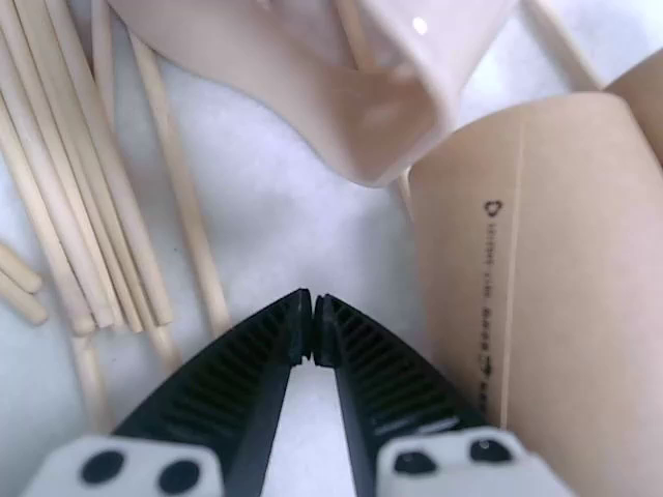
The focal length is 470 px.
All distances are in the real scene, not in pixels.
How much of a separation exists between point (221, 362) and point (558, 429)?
0.070 metres

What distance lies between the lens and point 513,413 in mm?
95

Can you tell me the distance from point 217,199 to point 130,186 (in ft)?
0.080

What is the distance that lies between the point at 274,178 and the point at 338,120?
2.7 cm

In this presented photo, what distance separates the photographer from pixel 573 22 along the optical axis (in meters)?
0.154

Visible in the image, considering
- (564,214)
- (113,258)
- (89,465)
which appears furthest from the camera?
(113,258)

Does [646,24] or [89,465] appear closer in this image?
[89,465]

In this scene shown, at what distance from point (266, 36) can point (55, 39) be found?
61 millimetres

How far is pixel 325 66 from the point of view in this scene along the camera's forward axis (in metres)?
0.149

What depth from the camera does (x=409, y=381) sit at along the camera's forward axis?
0.098 metres

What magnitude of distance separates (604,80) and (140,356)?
0.553 ft

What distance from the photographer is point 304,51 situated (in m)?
0.149

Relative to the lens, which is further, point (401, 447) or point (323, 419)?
point (323, 419)

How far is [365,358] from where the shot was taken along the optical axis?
10.5 centimetres

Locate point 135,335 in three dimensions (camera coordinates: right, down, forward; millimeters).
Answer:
(-60, 25, 137)

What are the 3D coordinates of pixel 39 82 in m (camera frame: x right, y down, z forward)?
(-0.085, -0.048, 0.133)

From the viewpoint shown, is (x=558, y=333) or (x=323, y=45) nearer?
(x=558, y=333)

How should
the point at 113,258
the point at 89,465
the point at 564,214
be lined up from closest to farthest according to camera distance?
the point at 89,465, the point at 564,214, the point at 113,258

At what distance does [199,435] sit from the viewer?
85 mm

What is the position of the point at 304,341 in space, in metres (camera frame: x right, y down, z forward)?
(-0.009, 0.024, 0.123)

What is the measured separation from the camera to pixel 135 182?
14.1 cm

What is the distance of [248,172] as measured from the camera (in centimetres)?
14.6

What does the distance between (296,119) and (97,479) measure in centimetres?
11.0
